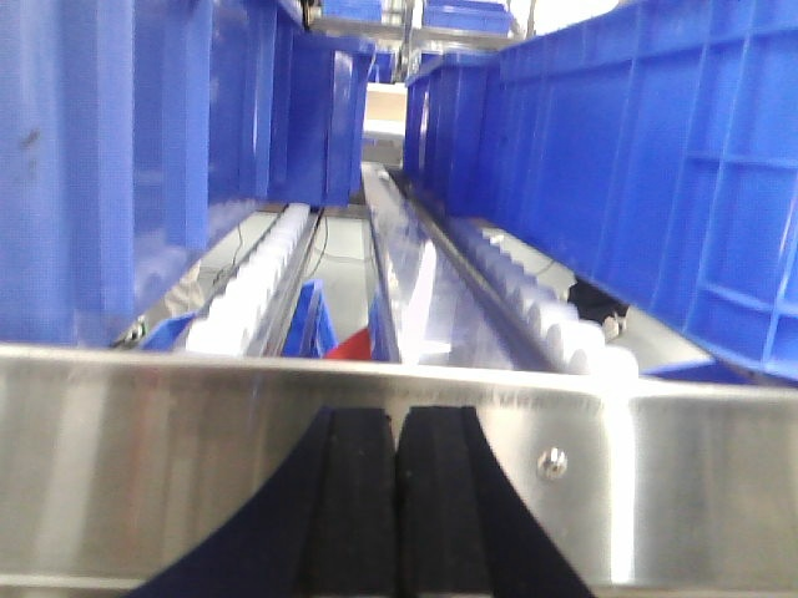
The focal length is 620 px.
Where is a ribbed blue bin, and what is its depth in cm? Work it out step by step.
Position in the image: (317, 142)
Edge pixels: (310, 204), (328, 37)
Apparent size = √((328 − 310)² + (204 − 37)²) = 168 px
Real size ≈ 17.6 cm
Depth = focal length × real size ÷ apparent size = 620 × 17.6 ÷ 168 = 65.0 cm
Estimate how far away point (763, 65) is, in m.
0.25
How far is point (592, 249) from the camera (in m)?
0.39
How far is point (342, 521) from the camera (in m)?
0.08
